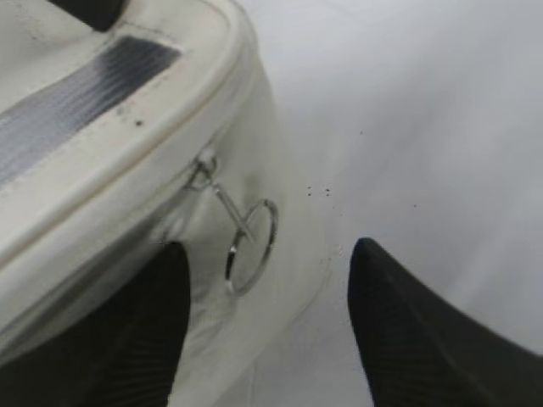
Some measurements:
range to the surface at x=333, y=43 (millimeters) = 220
nearer to lens (the surface at x=181, y=338 / the surface at x=148, y=354) = surface at x=148, y=354
depth at the surface at x=420, y=352 (millimeters) = 71
camera depth of the surface at x=57, y=354 (millimeters) = 69
